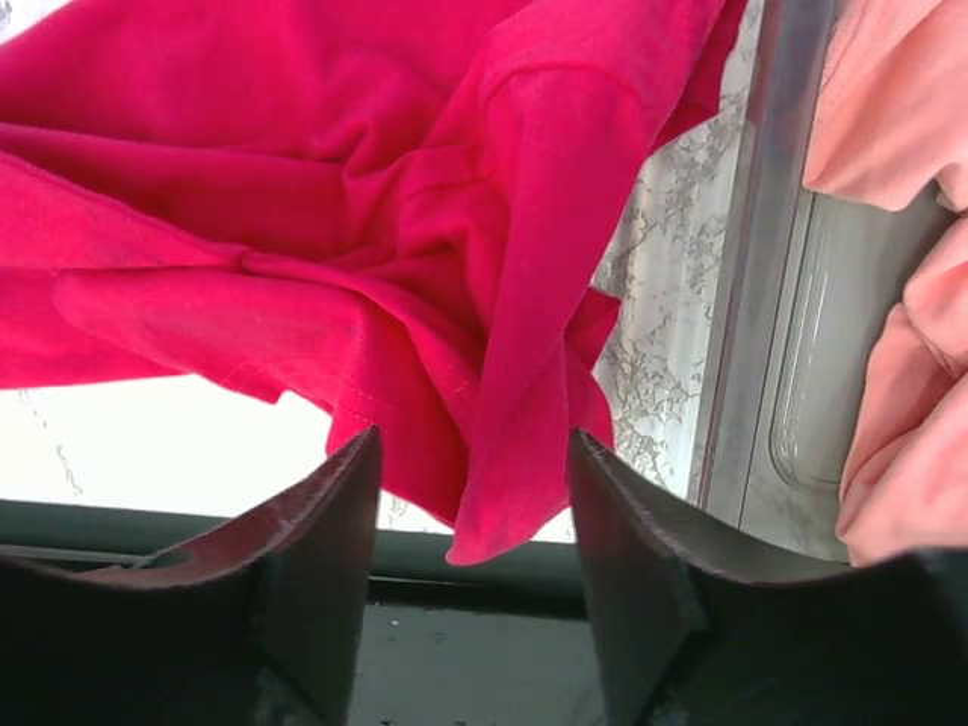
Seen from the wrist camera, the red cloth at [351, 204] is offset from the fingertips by 4 centimetres to the left.
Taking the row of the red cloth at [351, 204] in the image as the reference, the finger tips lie below it.
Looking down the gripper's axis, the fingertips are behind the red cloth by 10 centimetres.
